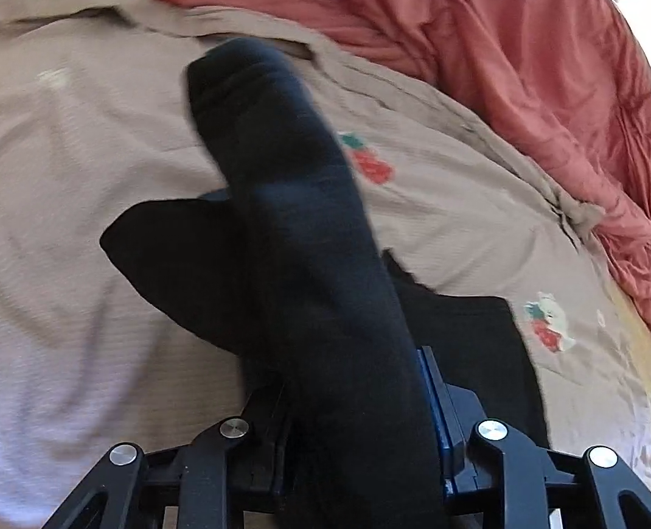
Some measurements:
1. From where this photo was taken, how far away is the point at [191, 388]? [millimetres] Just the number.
192
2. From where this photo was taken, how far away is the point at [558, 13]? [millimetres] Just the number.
450
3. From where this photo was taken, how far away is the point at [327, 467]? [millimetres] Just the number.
75
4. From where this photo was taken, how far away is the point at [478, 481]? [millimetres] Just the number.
64
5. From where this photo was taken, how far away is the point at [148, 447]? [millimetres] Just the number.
163
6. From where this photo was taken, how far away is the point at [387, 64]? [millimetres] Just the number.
493
